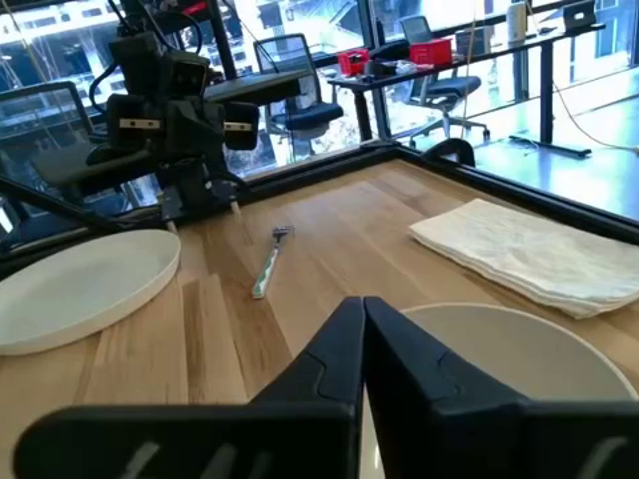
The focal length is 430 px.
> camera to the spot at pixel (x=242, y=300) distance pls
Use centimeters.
That's 46.9 centimeters.
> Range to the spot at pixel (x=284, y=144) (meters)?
Approximately 3.649 meters.
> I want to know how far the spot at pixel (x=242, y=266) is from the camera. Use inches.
I'd estimate 21.2 inches.
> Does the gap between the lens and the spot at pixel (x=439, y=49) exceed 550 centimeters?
No.
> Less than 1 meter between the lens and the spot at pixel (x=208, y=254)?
Yes.
